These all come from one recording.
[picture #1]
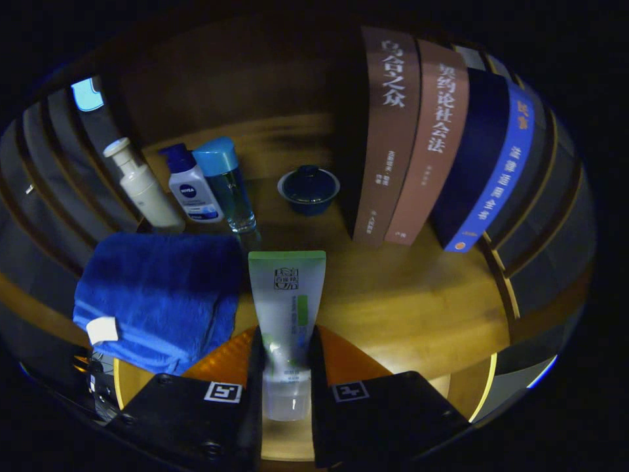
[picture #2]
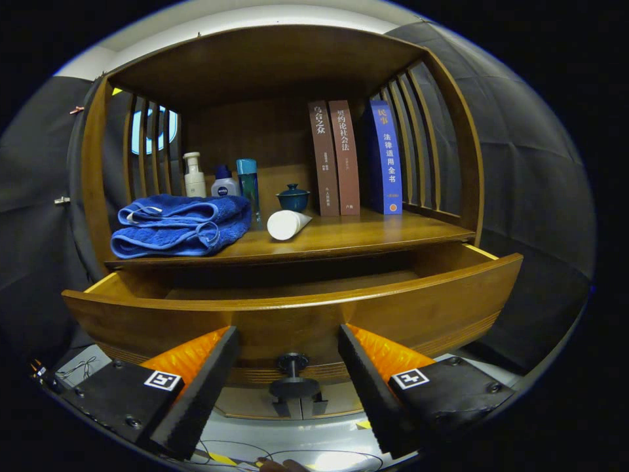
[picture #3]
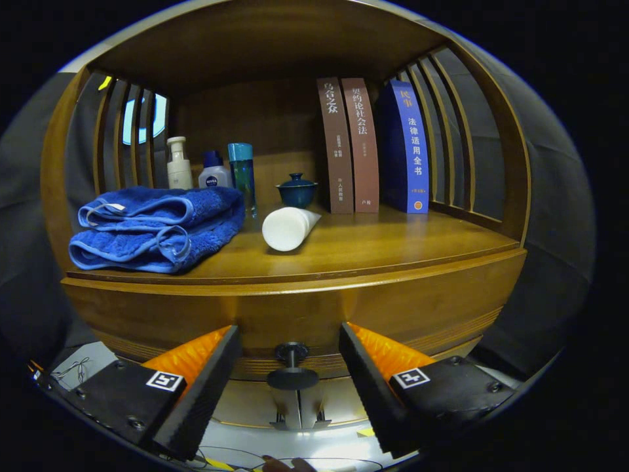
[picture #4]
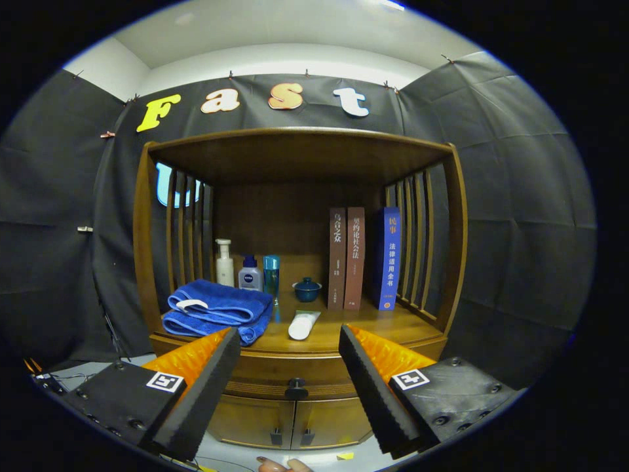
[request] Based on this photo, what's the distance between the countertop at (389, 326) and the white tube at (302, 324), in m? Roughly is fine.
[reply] about 0.18 metres
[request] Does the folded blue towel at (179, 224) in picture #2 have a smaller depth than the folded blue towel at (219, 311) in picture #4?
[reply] yes
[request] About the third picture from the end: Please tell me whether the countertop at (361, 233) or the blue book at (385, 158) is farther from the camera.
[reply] the blue book
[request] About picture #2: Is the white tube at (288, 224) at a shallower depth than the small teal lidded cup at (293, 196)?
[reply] yes
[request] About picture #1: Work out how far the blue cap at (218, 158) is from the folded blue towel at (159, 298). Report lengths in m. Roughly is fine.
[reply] about 0.15 metres
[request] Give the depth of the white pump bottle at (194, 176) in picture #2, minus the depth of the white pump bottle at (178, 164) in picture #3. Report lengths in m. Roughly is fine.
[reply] 0.08 metres
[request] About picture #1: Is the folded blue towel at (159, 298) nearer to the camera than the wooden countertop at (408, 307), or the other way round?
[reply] the folded blue towel
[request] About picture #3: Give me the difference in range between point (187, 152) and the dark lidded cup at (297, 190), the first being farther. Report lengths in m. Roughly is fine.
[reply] about 0.06 metres
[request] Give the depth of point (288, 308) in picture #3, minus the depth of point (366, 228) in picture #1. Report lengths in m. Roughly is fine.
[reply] -0.11 metres
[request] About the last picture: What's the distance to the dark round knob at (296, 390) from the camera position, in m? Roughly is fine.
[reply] about 0.22 metres
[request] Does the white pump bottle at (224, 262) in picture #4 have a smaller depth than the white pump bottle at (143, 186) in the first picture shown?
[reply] no
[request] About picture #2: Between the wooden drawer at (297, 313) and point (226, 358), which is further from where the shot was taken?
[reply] the wooden drawer at (297, 313)
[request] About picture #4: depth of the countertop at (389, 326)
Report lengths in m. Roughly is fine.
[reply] about 0.37 metres
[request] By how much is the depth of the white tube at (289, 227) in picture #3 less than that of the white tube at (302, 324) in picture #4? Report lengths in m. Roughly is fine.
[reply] 0.16 metres
